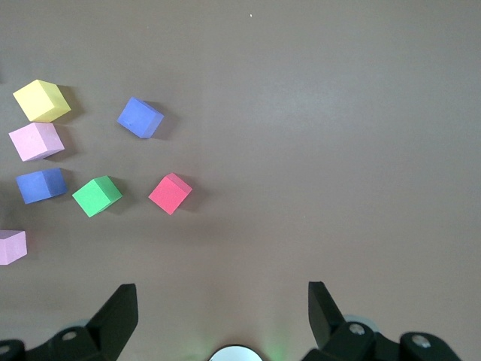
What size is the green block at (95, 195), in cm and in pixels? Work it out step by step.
Actual size ≈ 8.0 cm
Edges: (81, 207), (112, 183)
Size in the image = √((112 − 81)² + (207 − 183)²) = 39 px
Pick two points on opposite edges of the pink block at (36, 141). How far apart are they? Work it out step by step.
Actual size ≈ 7.2 cm
Edges: (29, 124), (43, 157)
Size in the image = √((43 − 29)² + (157 − 124)²) = 36 px
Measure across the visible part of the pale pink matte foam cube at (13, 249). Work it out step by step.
Actual size ≈ 6.9 cm
Edges: (13, 230), (13, 261)
Size in the image = 261 − 230 = 31 px
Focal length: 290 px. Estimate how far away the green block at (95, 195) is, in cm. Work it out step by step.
Depth = focal length × actual size ÷ size in the image = 290 × 8.0 ÷ 39 = 59.5 cm
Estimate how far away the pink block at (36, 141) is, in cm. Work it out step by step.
Depth = focal length × actual size ÷ size in the image = 290 × 7.2 ÷ 36 = 58.0 cm
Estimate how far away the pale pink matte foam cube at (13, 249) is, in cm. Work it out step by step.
Depth = focal length × actual size ÷ size in the image = 290 × 6.9 ÷ 31 = 64.5 cm
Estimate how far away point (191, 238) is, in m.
0.683
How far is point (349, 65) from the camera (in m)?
0.619
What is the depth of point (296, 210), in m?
0.668
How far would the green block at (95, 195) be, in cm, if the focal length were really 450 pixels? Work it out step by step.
Depth = focal length × actual size ÷ size in the image = 450 × 8.0 ÷ 39 = 92.3 cm
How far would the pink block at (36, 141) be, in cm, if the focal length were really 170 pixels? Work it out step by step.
Depth = focal length × actual size ÷ size in the image = 170 × 7.2 ÷ 36 = 34.0 cm
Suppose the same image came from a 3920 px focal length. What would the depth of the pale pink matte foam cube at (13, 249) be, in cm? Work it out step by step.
Depth = focal length × actual size ÷ size in the image = 3920 × 6.9 ÷ 31 = 872.5 cm
